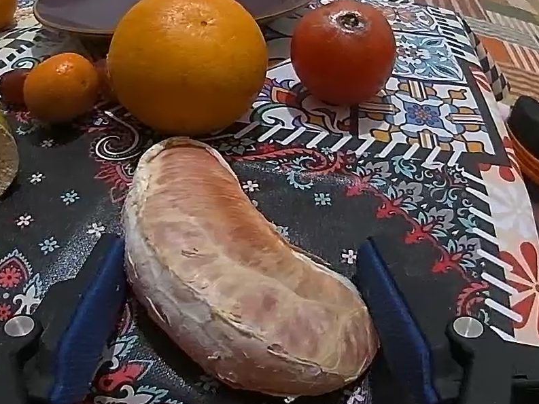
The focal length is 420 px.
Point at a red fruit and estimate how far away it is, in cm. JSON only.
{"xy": [344, 44], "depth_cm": 16.6}
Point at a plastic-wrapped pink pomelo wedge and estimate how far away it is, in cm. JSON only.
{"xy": [257, 314], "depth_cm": 8.8}
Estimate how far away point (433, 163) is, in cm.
16.0
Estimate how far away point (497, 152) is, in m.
0.162
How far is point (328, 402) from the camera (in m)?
0.087
